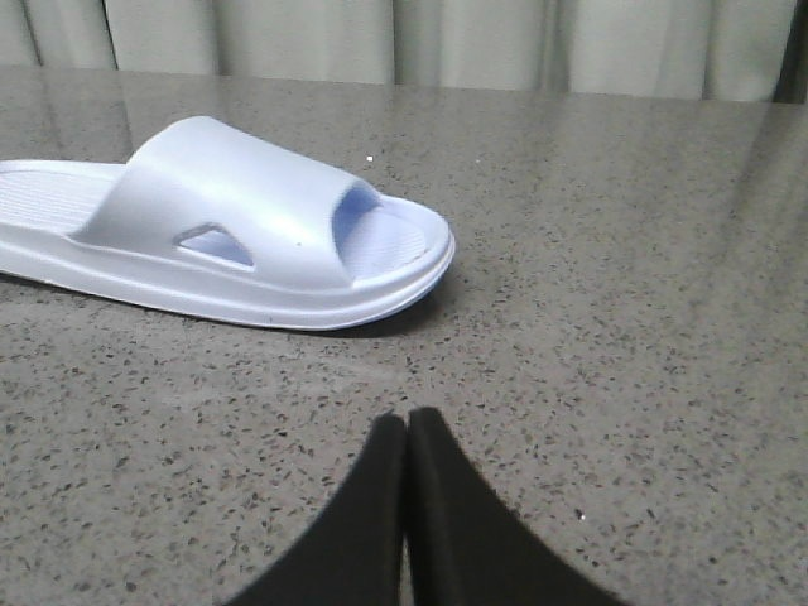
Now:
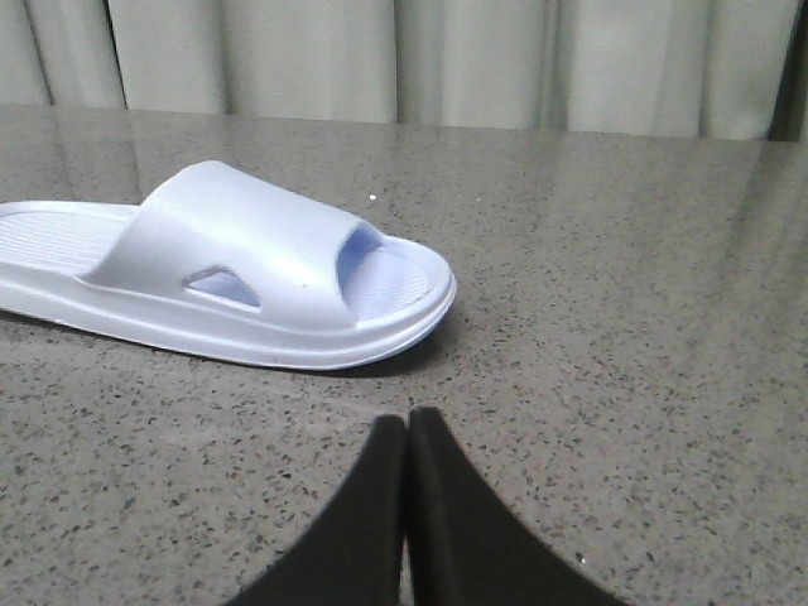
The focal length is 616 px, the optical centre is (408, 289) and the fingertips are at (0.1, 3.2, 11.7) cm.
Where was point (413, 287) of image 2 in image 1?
[411, 247]
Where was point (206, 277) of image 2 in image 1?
[198, 235]
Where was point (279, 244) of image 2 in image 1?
[273, 202]
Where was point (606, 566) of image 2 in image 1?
[606, 522]
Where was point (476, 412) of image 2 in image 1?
[475, 371]
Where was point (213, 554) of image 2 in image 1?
[208, 512]
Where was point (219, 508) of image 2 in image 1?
[213, 466]
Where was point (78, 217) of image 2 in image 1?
[67, 177]
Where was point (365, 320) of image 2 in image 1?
[362, 279]
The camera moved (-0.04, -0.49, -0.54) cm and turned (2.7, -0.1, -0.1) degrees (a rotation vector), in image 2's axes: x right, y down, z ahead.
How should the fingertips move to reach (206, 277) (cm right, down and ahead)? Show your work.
In image 1: (198, 235)
Lens distortion: small
Corrected for the turn = (198, 235) rotated by (-2.7, 0.1, 0.1) degrees = (200, 264)
Shift in y = 264 - 277 = -13 px
Pixels from centre = 264 - 289 = -25 px
Depth = (focal length * move down - pixels from centre * move ahead) / shift = (616 * (-0.49) - (-25) * (-0.54)) / (-13) = (-301.84 - 13.5) / (-13) = -315.34 / (-13) = 24.3 cm
Right of the camera = (x - centre x) * depth / focal length = (206 - 408) * 24.3 / 616 = -8.0 cm
Down from the camera = (y - centre y) * depth / focal length = (277 - 289) * 24.3 / 616 = -0.5 cm
From the fingertips = (right, down, depth) - fingertips = (-8.0, -0.5, 24.3) - (0.1, 3.2, 11.7) = (-8.1, -3.7, 12.6) cm
Between the fingers? no
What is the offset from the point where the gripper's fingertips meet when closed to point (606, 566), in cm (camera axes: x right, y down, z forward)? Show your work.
In image 1: (606, 522)
Lens distortion: small, but the parallax is too slight for a reliable depth
Depth by eye ≈ 17.5 cm
Right of the camera = (x - centre x) * depth / focal length = (606 - 408) * 17.5 / 616 = 5.6 cm
Down from the camera = (y - centre y) * depth / focal length = (566 - 289) * 17.5 / 616 = 7.9 cm
From the fingertips = (right, down, depth) - fingertips = (5.6, 7.9, 17.5) - (0.1, 3.2, 11.7) = (5.5, 4.7, 5.8) cm
Between the fingers? no
